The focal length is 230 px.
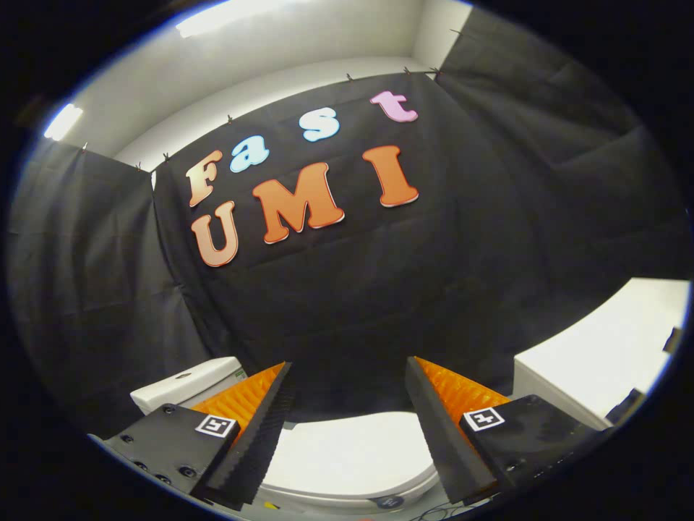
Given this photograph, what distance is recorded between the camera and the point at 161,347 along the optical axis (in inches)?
36.34

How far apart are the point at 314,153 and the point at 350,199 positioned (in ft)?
1.214

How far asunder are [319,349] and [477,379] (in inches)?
36.21

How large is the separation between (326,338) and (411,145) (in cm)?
123.0

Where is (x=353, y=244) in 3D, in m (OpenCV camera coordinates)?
(0.032, -0.087, 1.091)

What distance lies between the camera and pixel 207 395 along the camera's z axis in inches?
16.85

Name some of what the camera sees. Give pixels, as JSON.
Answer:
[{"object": "white toilet lid", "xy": [348, 456]}]

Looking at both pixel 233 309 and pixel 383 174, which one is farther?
pixel 233 309

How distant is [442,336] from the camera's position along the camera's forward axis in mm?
1026

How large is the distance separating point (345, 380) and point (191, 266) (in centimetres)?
125.2

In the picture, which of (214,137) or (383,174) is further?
(214,137)

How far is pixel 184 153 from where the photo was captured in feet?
4.307

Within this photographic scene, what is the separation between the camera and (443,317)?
102.3 cm

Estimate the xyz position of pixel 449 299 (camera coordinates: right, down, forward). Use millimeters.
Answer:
(485, 213, 1018)

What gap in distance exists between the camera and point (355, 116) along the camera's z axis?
1.083m

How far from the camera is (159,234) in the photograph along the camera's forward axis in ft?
4.155

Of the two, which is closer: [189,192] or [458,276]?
[458,276]

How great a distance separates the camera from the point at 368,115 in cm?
107.1
